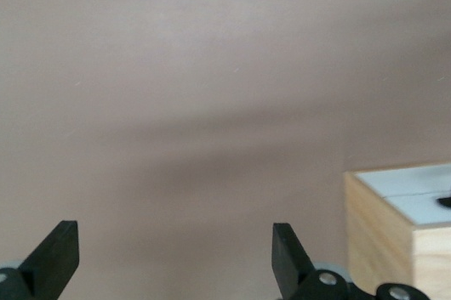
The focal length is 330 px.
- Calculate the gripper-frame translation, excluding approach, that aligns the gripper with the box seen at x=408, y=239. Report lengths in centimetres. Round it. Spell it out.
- right: twenty-seven centimetres, down: thirteen centimetres
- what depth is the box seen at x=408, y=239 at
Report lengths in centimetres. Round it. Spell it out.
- forty centimetres
